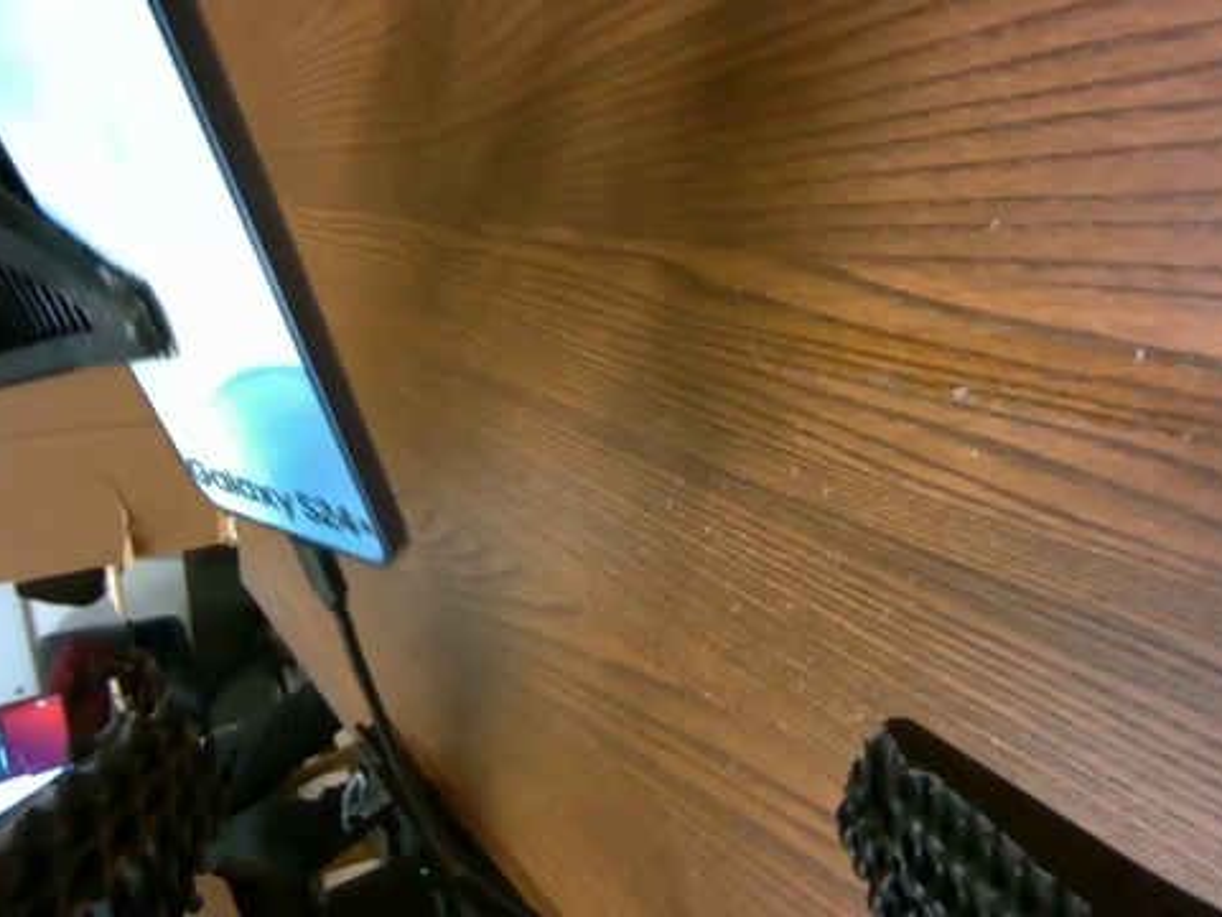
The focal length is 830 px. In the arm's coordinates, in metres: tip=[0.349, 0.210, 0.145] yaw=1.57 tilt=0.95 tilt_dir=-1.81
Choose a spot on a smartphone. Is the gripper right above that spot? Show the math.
Smartphone: at (95, 85)
Where the gripper would land: (1117, 517)
Offset right in the image ≈ -0.103 m
Offset up in the image ≈ 0.085 m
Image right, in the arm's axes = (cos(yaw), sin(yaw)) = (cos(1.57), sin(1.57)) = (0.001, 1.000)
Image up, in the arm's axes = (-sin(yaw), cos(yaw)) = (-1.000, 0.001)
Move = offset right × image right + offset up × image up = -0.103 × (0.001, 1.000) + 0.085 × (-1.000, 0.001) = (-0.085, -0.103) m
New position = tip + move = (0.349, 0.210) + (-0.085, -0.103) = (0.264, 0.107) m
Length of the move = √((-0.085)² + (-0.103)²) = 0.134 m
Lined up (within 0.02 m)? 0.134 ≥ 0.02, so no
